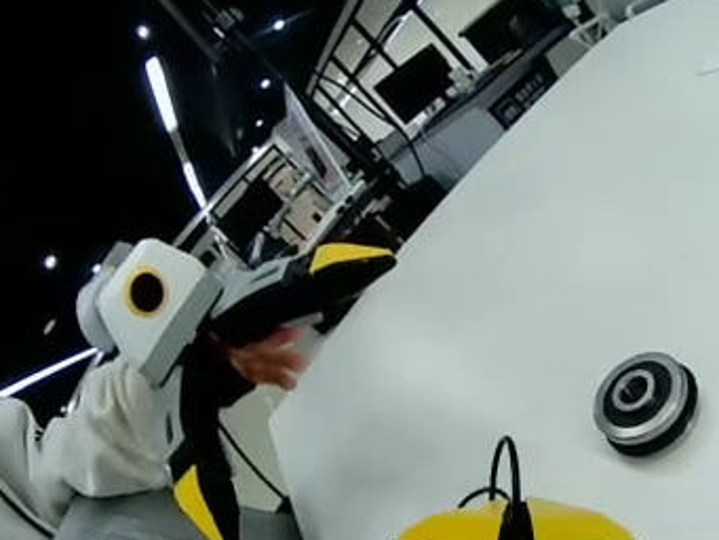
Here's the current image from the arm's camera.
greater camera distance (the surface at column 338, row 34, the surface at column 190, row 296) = surface at column 338, row 34
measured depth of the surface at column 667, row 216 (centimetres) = 22.8
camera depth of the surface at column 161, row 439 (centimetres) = 22.2
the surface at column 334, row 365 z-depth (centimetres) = 55.4
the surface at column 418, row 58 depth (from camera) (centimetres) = 267.5
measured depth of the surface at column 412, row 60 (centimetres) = 268.4
